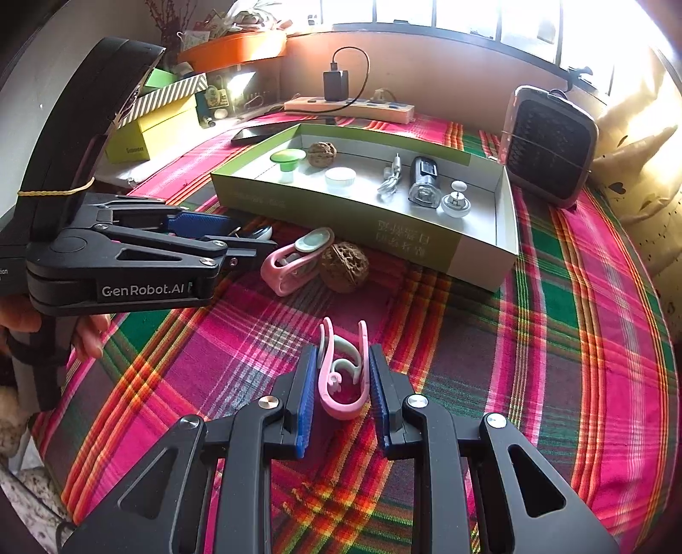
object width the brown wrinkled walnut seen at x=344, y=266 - 29 mm
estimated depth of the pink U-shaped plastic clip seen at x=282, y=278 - 142 mm
